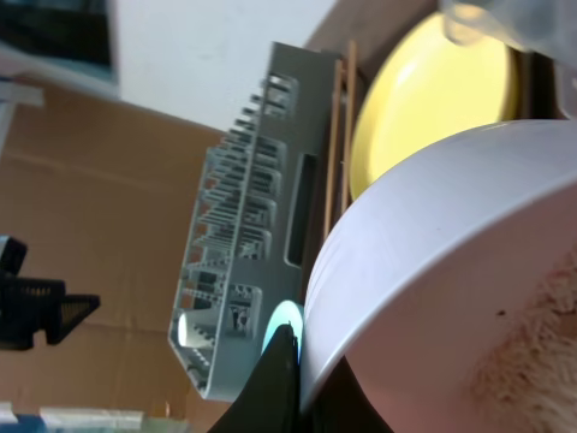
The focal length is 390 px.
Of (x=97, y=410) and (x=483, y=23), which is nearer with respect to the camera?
(x=483, y=23)

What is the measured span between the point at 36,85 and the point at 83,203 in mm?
334

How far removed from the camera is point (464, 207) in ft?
0.225

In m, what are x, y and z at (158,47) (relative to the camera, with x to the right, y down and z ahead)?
(-0.282, -0.366, 0.845)

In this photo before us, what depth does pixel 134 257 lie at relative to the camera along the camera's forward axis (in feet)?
3.438

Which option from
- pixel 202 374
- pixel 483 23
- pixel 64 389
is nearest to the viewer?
pixel 483 23

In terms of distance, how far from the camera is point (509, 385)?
129mm

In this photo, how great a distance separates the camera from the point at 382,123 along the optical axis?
0.385 meters

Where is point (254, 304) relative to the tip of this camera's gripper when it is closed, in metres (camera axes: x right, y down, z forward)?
(-0.043, 0.071, 0.374)

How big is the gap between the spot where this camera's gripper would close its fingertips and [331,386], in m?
0.029

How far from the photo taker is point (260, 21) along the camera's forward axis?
27.95 inches

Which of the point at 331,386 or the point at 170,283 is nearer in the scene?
the point at 331,386

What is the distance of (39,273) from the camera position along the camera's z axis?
968 millimetres

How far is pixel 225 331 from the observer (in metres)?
0.451

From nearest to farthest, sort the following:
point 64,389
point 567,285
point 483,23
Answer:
1. point 567,285
2. point 483,23
3. point 64,389

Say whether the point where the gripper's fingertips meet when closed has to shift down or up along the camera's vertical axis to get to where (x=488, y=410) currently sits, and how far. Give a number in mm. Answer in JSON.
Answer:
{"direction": "down", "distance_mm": 31}

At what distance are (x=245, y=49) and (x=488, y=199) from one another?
0.816m

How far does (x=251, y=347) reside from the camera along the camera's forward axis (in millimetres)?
454

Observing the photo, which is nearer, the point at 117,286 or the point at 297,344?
the point at 297,344

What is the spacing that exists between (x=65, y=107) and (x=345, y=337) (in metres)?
1.191

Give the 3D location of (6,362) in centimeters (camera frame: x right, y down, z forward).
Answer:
(-66.1, 34.3, 92.4)

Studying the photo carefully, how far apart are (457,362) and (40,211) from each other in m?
1.091

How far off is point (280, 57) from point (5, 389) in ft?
3.198

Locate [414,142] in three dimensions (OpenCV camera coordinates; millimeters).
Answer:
(109, -64, 335)

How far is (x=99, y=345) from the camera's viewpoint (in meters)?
0.990

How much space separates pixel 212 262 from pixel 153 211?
28.4cm

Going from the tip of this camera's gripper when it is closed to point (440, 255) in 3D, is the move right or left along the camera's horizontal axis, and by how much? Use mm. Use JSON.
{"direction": "right", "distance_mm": 23}
